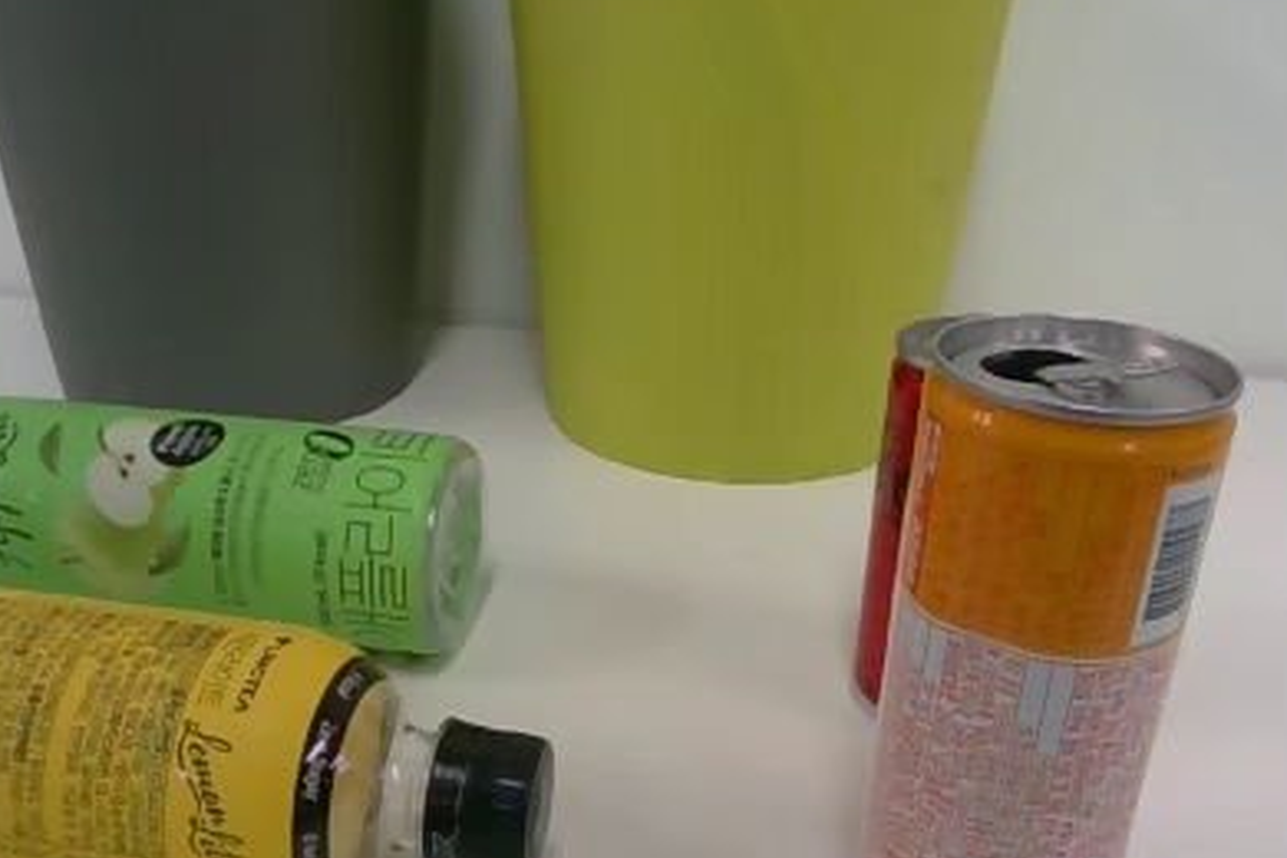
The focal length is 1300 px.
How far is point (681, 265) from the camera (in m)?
0.460
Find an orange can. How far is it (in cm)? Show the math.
Pixel: (1041, 658)
Endpoints: (887, 649), (1169, 678)
Size in the image = sqrt((1169 - 887)^2 + (678 - 649)^2) = 283 px
True size ≈ 5.1 cm
Depth = focal length * true size / size in the image = 1300 * 5.1 / 283 = 23.4 cm
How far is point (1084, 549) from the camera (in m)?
0.213
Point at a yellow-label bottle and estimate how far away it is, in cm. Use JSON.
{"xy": [117, 744], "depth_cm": 25.5}
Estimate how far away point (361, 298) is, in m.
0.533
